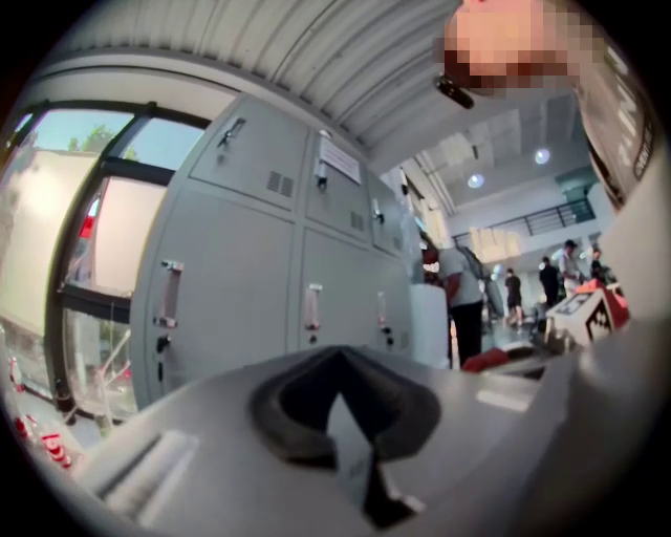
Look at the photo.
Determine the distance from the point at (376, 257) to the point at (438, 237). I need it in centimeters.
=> 635.9 cm
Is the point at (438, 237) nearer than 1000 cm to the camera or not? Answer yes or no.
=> yes
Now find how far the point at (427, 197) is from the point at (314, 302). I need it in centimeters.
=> 650.4 cm
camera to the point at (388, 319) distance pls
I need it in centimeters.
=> 57.4 cm
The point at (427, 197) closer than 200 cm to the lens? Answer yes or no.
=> no
